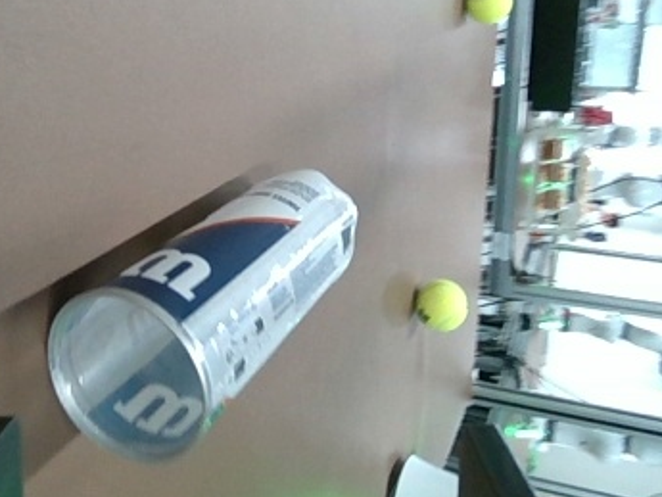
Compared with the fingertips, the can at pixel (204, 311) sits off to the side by 2.4 cm left.
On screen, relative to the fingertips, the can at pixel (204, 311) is higher.
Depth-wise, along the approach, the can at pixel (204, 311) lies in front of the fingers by 13.7 cm.
